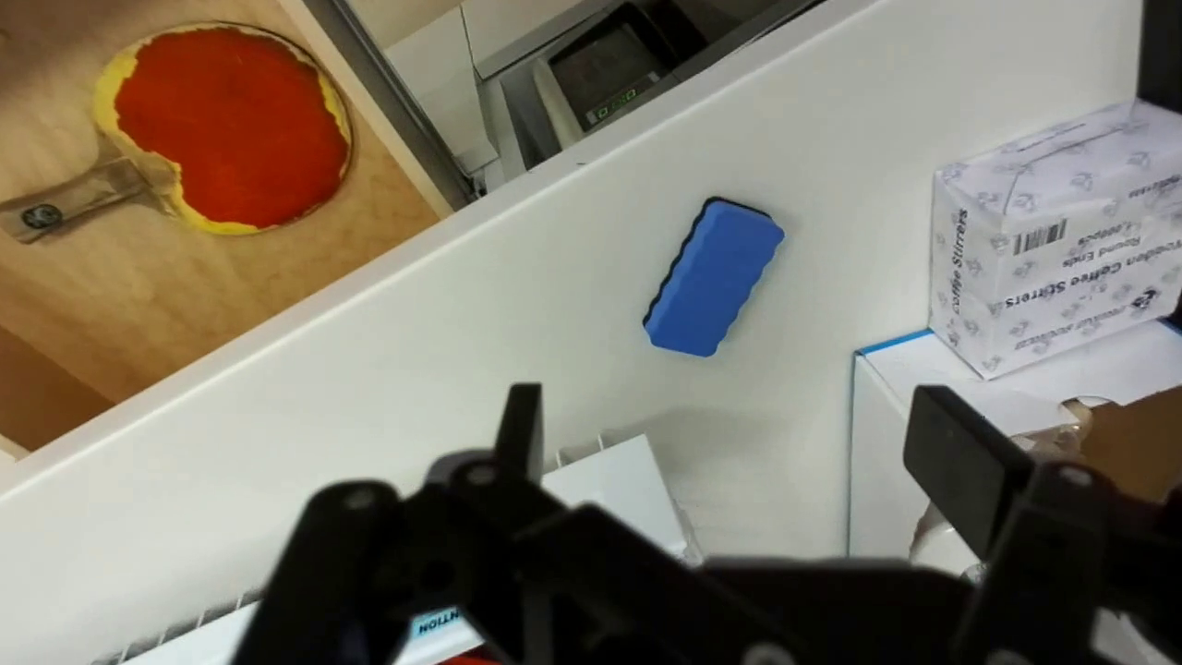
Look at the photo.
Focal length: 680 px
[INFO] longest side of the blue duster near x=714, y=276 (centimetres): 10.9
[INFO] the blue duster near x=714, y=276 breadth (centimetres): 5.7
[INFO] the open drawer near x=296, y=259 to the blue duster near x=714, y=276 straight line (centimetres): 35.3
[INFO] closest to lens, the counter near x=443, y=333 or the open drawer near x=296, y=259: counter
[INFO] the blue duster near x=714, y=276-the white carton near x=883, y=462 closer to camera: blue duster
